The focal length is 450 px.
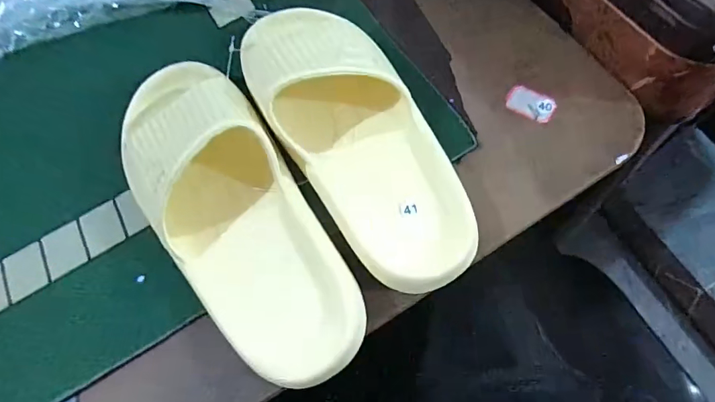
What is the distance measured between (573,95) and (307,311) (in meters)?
0.260

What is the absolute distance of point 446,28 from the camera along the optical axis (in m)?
0.389

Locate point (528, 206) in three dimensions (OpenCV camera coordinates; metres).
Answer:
(0.123, 0.004, 0.316)

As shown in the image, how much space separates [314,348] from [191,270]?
99mm

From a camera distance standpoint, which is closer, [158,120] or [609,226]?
[158,120]

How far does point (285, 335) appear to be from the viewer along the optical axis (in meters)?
0.289

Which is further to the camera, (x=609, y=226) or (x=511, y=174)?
(x=609, y=226)

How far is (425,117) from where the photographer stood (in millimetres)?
337

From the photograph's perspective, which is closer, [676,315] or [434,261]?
[434,261]

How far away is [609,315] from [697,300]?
1.761 ft

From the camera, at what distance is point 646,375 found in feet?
1.629

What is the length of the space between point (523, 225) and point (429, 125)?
10.0cm

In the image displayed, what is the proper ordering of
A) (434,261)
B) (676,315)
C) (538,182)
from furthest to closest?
1. (676,315)
2. (538,182)
3. (434,261)

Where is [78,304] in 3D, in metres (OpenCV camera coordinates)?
(-0.201, 0.075, 0.342)

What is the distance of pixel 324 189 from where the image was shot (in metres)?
0.315

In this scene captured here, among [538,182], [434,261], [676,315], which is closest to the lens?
[434,261]

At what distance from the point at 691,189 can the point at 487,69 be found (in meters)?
0.827

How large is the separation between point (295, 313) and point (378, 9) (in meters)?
0.279

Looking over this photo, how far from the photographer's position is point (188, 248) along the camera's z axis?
310 mm

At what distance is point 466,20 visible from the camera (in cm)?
39.2

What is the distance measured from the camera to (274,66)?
314 millimetres

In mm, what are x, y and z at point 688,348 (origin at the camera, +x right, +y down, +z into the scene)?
(673, 301, 878)

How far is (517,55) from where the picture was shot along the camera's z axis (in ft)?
1.188
